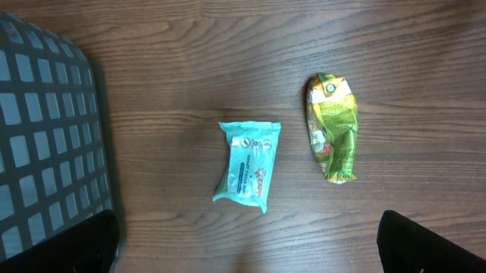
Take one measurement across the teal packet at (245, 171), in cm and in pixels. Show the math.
Real span ~ 12.3 cm
Edges: (243, 204), (250, 121)
Span in the image = sqrt((250 - 243)**2 + (204 - 121)**2) = 83 px
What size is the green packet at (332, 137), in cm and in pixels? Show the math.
Real span ~ 13.0 cm
Edges: (332, 74), (332, 181)
Span in the image = 181 - 74 = 107 px
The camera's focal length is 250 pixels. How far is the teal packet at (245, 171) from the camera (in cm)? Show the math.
Depth = focal length * real span / span in the image = 250 * 12.3 / 83 = 37.0 cm
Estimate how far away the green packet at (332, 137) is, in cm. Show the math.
Depth = focal length * real span / span in the image = 250 * 13.0 / 107 = 30.4 cm
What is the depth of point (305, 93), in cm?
34.3
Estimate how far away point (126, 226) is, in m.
0.407
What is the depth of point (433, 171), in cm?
34.6
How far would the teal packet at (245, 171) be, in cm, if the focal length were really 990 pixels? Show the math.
Depth = focal length * real span / span in the image = 990 * 12.3 / 83 = 146.7 cm
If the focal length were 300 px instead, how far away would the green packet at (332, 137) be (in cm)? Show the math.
Depth = focal length * real span / span in the image = 300 * 13.0 / 107 = 36.4 cm
